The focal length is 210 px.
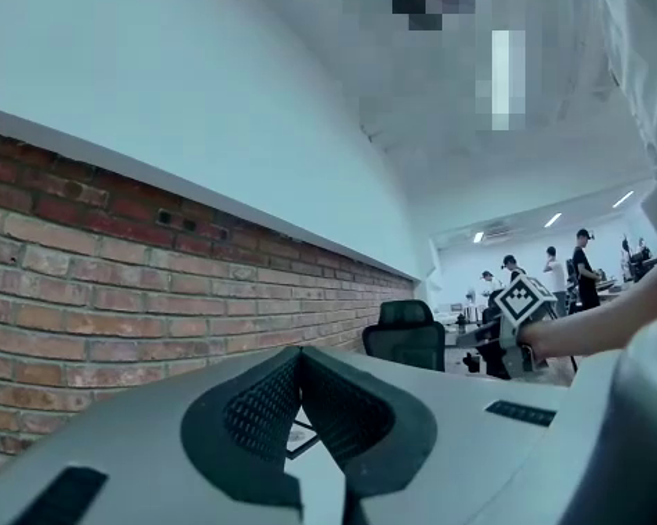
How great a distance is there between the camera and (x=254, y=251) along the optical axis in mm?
700

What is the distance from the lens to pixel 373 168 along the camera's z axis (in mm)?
1817

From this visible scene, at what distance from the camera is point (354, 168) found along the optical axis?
136.5 centimetres

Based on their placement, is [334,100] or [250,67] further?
[334,100]

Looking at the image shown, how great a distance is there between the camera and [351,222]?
3.707 feet

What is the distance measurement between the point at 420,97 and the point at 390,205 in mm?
1307

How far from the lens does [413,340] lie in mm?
1209

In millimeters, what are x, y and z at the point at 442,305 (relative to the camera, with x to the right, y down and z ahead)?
(2626, 999, 4610)

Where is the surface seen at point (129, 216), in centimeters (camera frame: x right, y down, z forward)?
(-47.5, -10.4, 36.0)

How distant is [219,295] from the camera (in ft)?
1.842

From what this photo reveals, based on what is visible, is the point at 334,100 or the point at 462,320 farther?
the point at 462,320

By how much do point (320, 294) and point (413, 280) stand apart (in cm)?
223.7

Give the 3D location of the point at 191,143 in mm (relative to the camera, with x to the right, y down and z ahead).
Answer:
(-329, -294, 397)

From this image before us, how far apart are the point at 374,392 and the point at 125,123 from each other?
57.5 centimetres

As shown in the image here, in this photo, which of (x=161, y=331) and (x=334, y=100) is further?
(x=334, y=100)

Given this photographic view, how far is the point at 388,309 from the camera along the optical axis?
50.13 inches

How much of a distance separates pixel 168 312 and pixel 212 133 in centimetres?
49.4

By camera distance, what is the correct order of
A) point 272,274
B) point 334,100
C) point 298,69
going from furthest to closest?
point 334,100, point 298,69, point 272,274

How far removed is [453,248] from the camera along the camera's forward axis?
478.4 cm

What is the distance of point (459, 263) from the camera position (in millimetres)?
4692

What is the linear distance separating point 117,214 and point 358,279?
130.3 cm

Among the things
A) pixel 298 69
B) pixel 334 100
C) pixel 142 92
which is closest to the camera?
pixel 142 92

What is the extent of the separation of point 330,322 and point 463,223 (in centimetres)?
292.0
